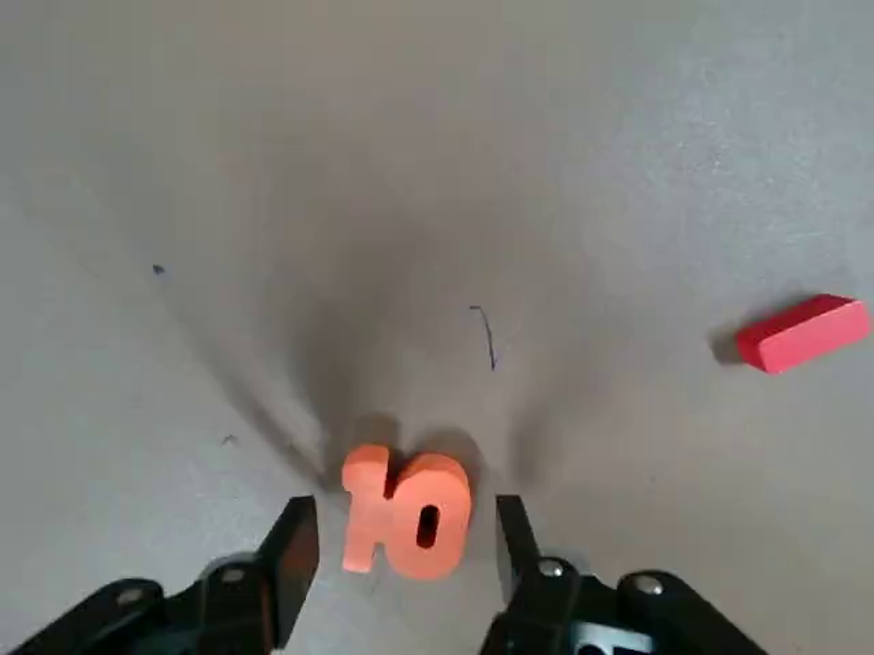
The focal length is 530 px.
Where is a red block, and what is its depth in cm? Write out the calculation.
Position in the image: (824, 324)
Edges: (792, 307), (813, 357)
Apparent size = sqrt((813 - 792)^2 + (357 - 307)^2) = 54 px
Physical size ≈ 1.6 cm
Distance from the camera = focal length * physical size / apparent size = 530 * 1.6 / 54 = 15.7 cm
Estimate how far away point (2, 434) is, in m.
0.161
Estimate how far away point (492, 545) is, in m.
0.174
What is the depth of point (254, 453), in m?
0.165
